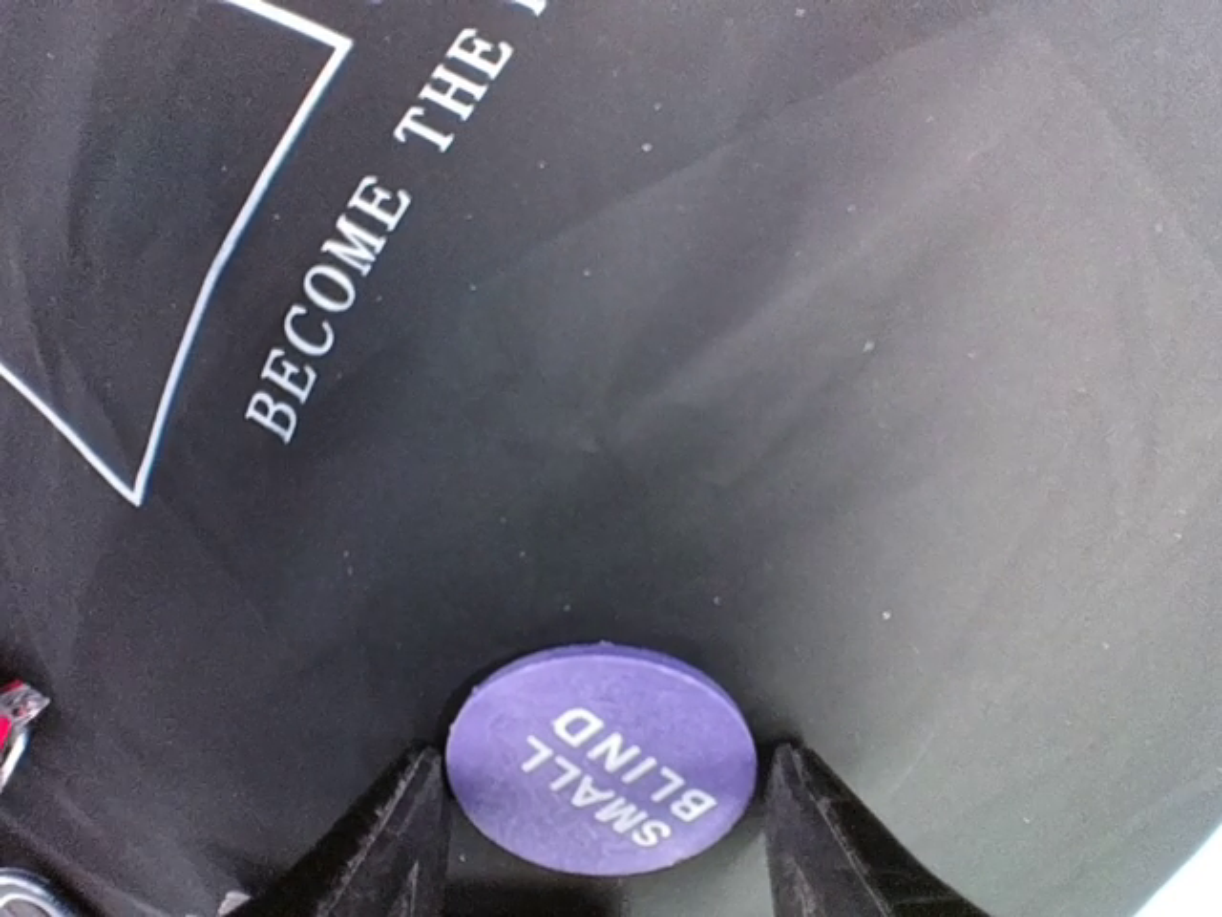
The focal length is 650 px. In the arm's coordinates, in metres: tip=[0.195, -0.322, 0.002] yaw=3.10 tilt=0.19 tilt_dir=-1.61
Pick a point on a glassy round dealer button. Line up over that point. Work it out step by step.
Glassy round dealer button: pixel (600, 759)
Where the gripper would land: (608, 779)
Error right in the image ≈ 0.000 m
Error up in the image ≈ 0.009 m
Image right, in the arm's axes = (cos(yaw), sin(yaw)) = (cos(3.10), sin(3.10)) = (-0.999, 0.042)
Image up, in the arm's axes = (-sin(yaw), cos(yaw)) = (-0.042, -0.999)
Move = error right × image right + error up × image up = 0.000 × (-0.999, 0.042) + 0.009 × (-0.042, -0.999) = (0.000, -0.009) m
New position = tip + move = (0.195, -0.322) + (0.000, -0.009) = (0.195, -0.331) m
Distance to move = √(0.000² + (-0.009)²) = 0.009 m
Lined up to begin with (within 0.02 m)? 0.009 < 0.02, so yes
